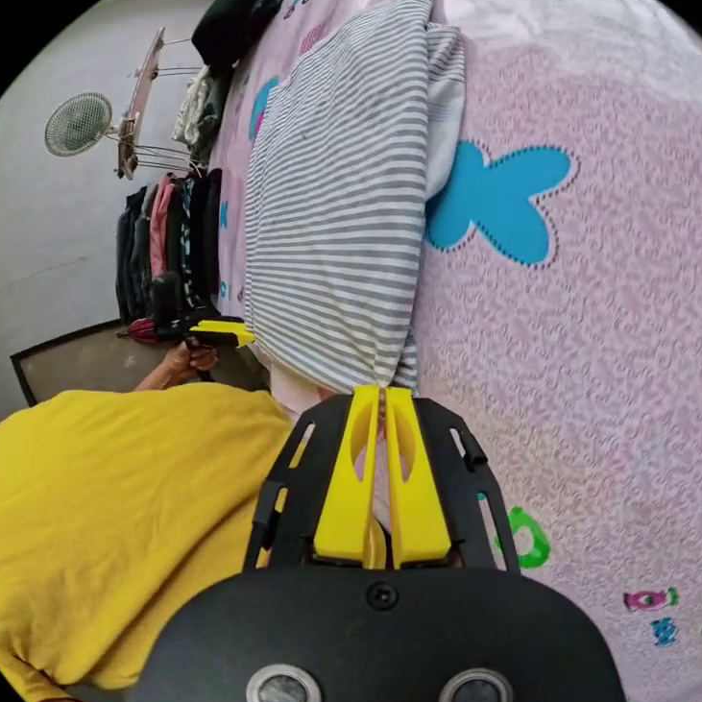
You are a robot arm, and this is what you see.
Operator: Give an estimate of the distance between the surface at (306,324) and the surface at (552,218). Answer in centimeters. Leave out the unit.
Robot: 23.8
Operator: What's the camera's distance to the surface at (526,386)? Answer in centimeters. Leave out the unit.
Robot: 14.5
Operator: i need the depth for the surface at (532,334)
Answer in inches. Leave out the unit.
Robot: 5.5
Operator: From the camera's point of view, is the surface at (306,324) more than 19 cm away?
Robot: Yes
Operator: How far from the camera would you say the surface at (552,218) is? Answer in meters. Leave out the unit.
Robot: 0.119
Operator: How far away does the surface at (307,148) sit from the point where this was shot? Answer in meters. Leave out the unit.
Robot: 0.249
